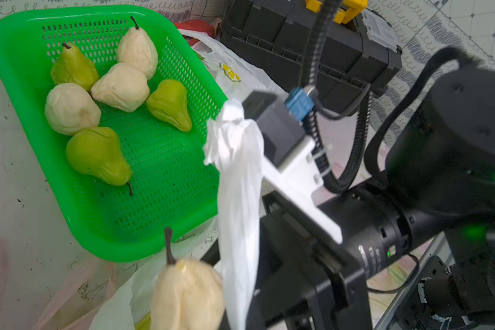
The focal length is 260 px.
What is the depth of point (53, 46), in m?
0.404
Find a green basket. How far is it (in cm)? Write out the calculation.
Location: (117, 224)
Edge pixels: (36, 155), (210, 74)
Size in the image = √((210 − 36)² + (155 − 74)²) = 192 px
Real size ≈ 26.6 cm
Distance from the camera = focal length × real size / size in the image = 260 × 26.6 / 192 = 36.0 cm
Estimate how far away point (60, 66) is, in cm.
39.2
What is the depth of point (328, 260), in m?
0.139
